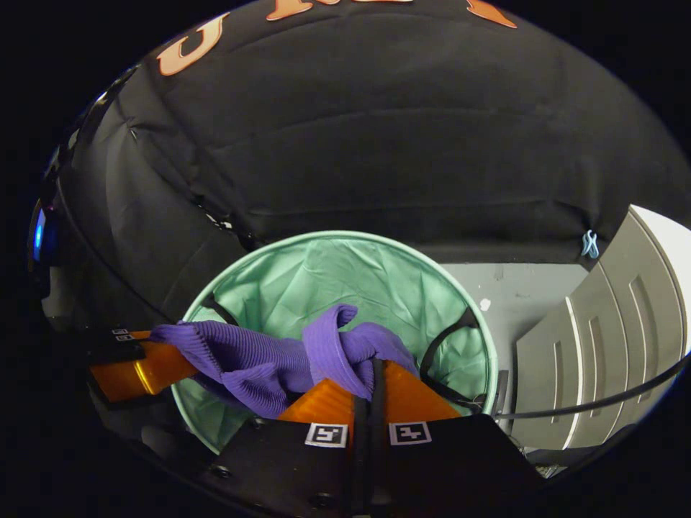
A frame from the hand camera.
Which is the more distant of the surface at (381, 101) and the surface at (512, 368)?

The surface at (512, 368)

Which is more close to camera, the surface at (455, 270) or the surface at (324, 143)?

The surface at (324, 143)

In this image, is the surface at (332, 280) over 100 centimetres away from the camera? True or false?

False

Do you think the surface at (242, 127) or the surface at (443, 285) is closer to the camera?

The surface at (443, 285)

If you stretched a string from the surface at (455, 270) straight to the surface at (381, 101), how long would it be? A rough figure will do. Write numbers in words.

Eighty-three centimetres

